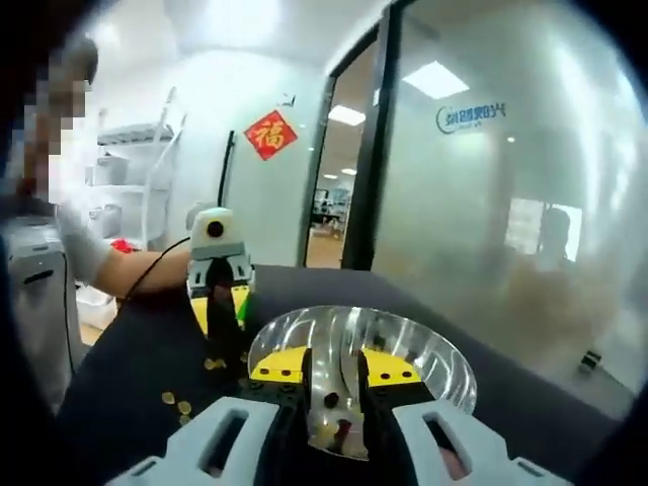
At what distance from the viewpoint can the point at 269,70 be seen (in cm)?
137.7

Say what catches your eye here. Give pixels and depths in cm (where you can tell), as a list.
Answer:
- dark table [133, 354]
- bowl [435, 356]: 18.7 cm

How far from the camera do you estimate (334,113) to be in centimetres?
164.8

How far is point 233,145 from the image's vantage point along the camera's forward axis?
1496mm

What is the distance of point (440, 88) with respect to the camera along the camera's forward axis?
47.9 cm

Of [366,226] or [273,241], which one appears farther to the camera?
[273,241]

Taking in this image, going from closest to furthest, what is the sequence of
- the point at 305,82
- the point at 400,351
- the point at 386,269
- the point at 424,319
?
the point at 400,351, the point at 424,319, the point at 386,269, the point at 305,82

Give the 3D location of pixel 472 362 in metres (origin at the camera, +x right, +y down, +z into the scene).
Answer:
(0.248, 0.205, 0.283)

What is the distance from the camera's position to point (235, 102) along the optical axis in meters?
1.410

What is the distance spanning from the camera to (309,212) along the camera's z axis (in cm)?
171.7

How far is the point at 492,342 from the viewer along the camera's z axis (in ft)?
1.168

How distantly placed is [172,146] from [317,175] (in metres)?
1.404

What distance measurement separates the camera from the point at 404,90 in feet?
2.111

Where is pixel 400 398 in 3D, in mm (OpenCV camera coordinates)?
(24, 55, 62)

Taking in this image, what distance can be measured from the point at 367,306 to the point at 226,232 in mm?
356

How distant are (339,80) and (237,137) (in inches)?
39.54

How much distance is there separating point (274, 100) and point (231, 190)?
2.859 feet

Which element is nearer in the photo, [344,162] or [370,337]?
[370,337]
